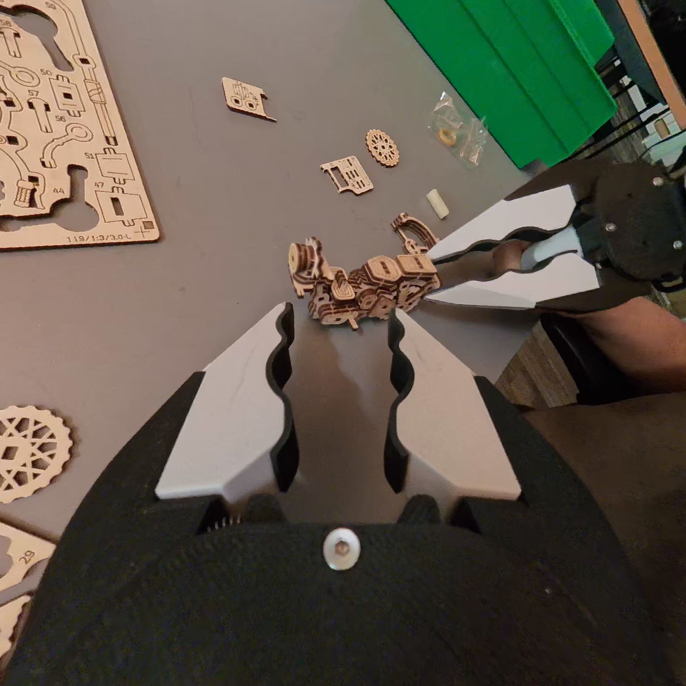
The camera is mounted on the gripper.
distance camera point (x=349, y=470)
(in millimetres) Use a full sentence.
The distance between the camera and point (x=349, y=470) comes out to 179 millimetres.
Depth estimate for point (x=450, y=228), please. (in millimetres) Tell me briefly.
Point (x=450, y=228) is at a depth of 285 millimetres.
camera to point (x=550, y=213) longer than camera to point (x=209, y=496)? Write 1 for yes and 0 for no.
1
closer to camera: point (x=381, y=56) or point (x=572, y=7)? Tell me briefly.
Depth-wise, of point (x=381, y=56) and point (x=572, y=7), the nearer is point (x=381, y=56).
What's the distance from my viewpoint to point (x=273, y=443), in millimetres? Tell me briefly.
The distance from the camera to point (x=273, y=443) is 72 millimetres.
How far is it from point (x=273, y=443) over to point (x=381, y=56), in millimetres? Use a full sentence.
A string stretched from point (x=273, y=443) to point (x=381, y=56) would measure 375 millimetres.
